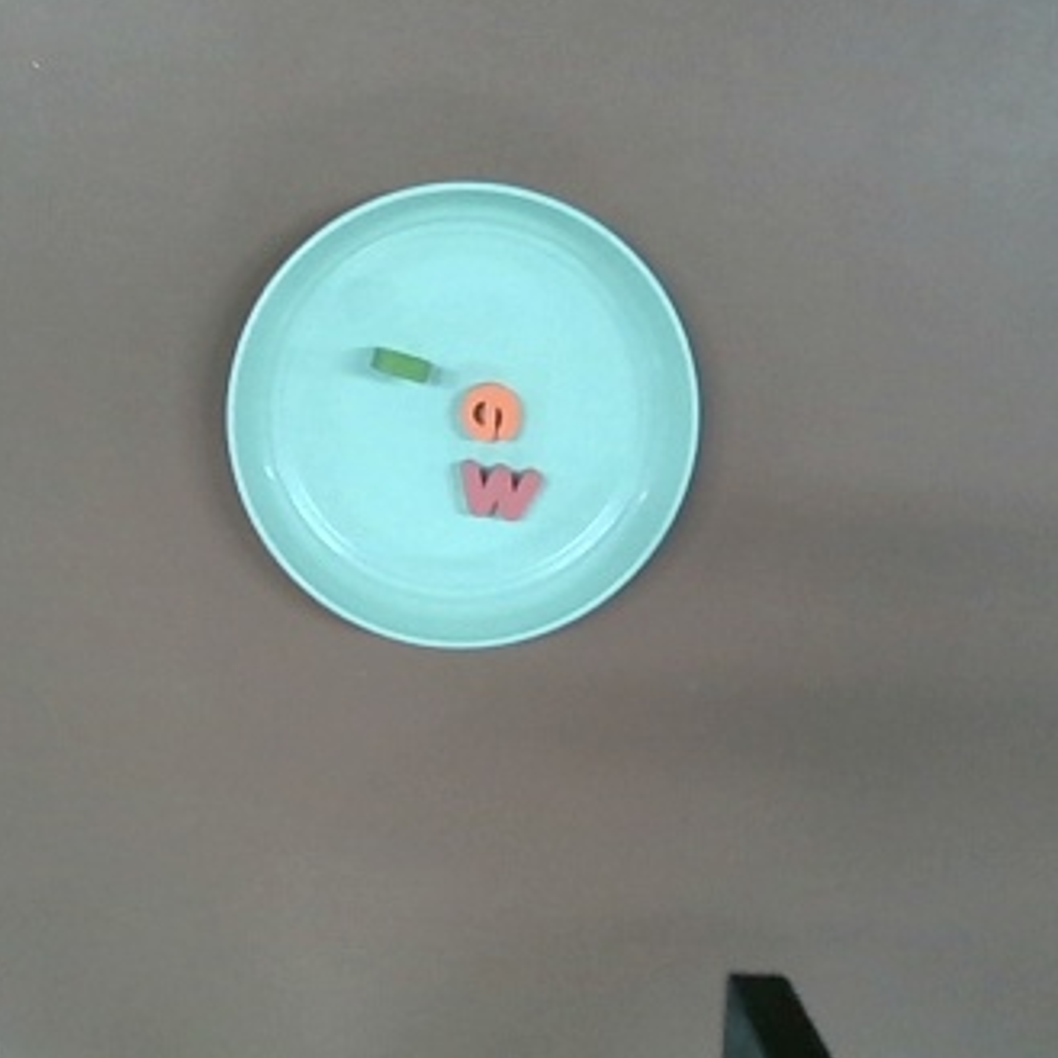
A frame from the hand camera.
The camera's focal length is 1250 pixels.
Input: Let's figure out how wide the blue plate is. I need it in mm. A rough figure will do.
Output: The breadth of the blue plate is about 197 millimetres.
Input: how far away is the blue plate from the camera in this shot
I need it in mm. A rough figure will do.
Output: The range from the camera to the blue plate is 526 millimetres.
